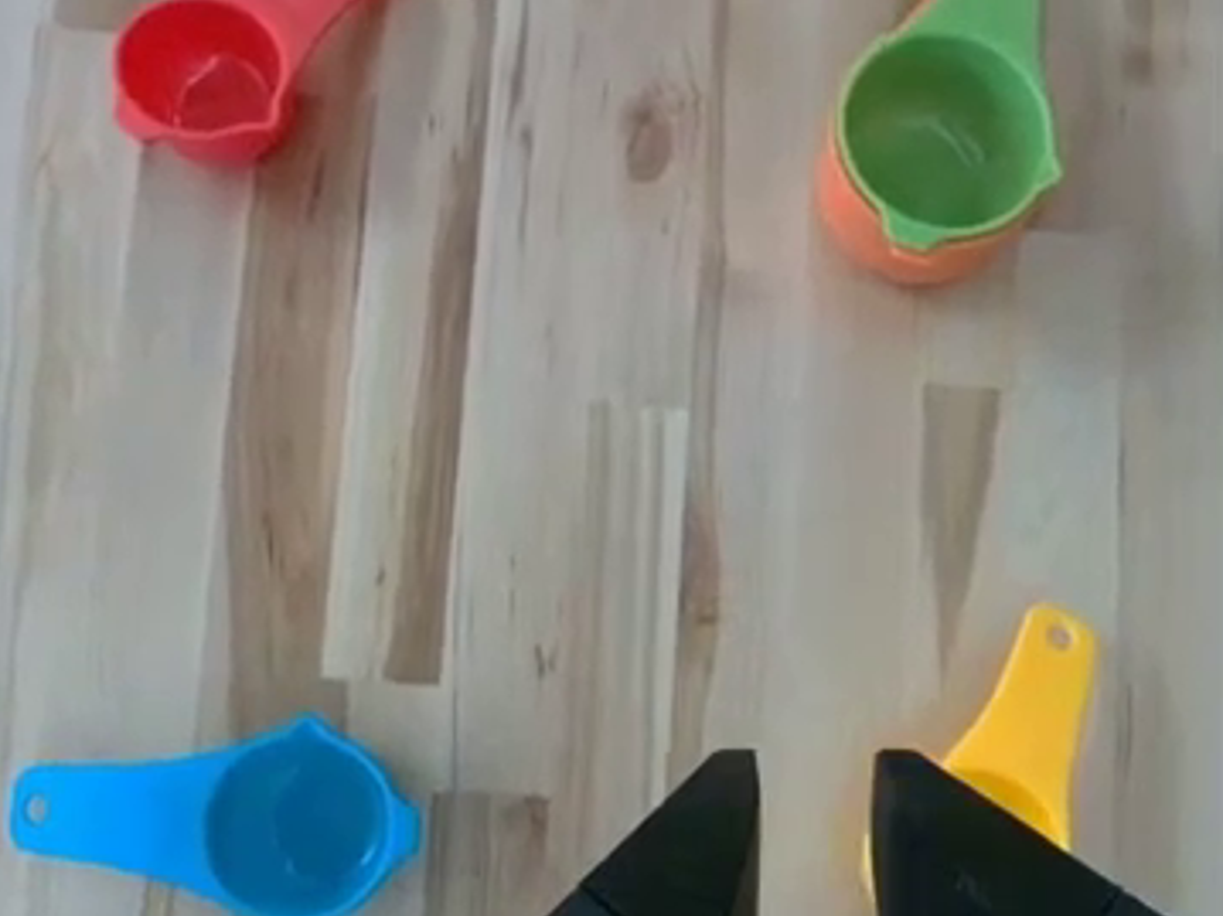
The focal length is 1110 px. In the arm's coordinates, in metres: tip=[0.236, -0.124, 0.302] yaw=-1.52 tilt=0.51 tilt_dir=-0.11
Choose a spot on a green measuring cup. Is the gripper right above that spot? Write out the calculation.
Green measuring cup: pixel (941, 131)
Going straight down, the gripper lands at: (681, 790)
Gap right in the picture ≈ 0.102 m
Gap up in the picture ≈ 0.261 m
Picture right, in the arm's axes = (cos(yaw), sin(yaw)) = (cos(-1.52), sin(-1.52)) = (0.051, -0.999)
Picture up, in the arm's axes = (-sin(yaw), cos(yaw)) = (0.999, 0.051)
Move = gap right * picture right + gap up * picture up = 0.102 * (0.051, -0.999) + 0.261 * (0.999, 0.051) = (0.266, -0.089) m
Goal = tip + move = (0.236, -0.124) + (0.266, -0.089) = (0.502, -0.213) m
Length of the move = sqrt(0.266^2 + (-0.089)^2) = 0.280 m
Lined up (within 0.02 m)? 0.280 >= 0.02, so no
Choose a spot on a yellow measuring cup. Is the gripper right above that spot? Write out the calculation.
Yellow measuring cup: pixel (1010, 757)
Going straight down, the gripper lands at: (681, 790)
Gap right in the picture ≈ 0.116 m
Gap up in the picture ≈ 0.012 m
Picture right, in the arm's axes = (cos(yaw), sin(yaw)) = (cos(-1.52), sin(-1.52)) = (0.051, -0.999)
Picture up, in the arm's axes = (-sin(yaw), cos(yaw)) = (0.999, 0.051)
Move = gap right * picture right + gap up * picture up = 0.116 * (0.051, -0.999) + 0.012 * (0.999, 0.051) = (0.018, -0.115) m
Goal = tip + move = (0.236, -0.124) + (0.018, -0.115) = (0.254, -0.239) m
Length of the move = sqrt(0.018^2 + (-0.115)^2) = 0.116 m
Lined up (within 0.02 m)? 0.116 >= 0.02, so no
